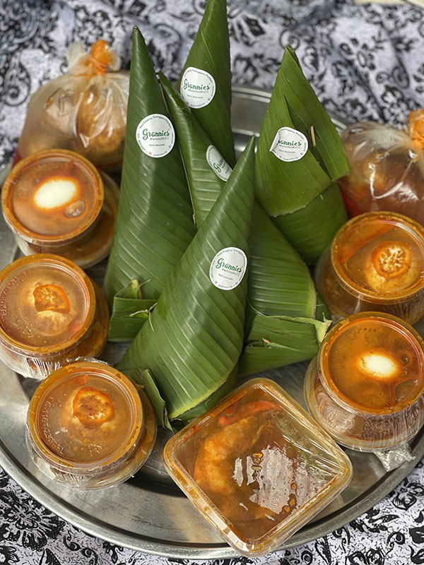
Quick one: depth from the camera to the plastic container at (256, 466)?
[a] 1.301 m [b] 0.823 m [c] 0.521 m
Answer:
[b] 0.823 m
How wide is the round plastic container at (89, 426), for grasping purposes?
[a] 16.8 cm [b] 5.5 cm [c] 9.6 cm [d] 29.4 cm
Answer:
[c] 9.6 cm
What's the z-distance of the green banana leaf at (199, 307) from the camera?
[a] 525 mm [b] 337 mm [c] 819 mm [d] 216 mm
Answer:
[c] 819 mm
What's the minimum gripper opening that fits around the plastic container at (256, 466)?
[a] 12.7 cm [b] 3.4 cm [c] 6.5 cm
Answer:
[a] 12.7 cm
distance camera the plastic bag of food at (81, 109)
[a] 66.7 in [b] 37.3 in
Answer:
[b] 37.3 in
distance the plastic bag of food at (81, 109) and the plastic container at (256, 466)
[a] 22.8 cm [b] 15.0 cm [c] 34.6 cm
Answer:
[c] 34.6 cm
